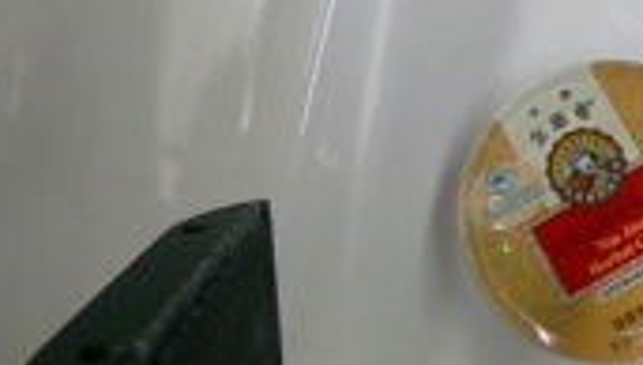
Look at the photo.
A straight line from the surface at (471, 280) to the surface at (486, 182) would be 29 mm long.
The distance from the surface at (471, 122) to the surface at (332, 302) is 62 mm.
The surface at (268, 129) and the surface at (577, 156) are 84 mm apart.
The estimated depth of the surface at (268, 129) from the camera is 230 mm.
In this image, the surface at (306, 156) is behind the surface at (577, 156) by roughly 30 mm.
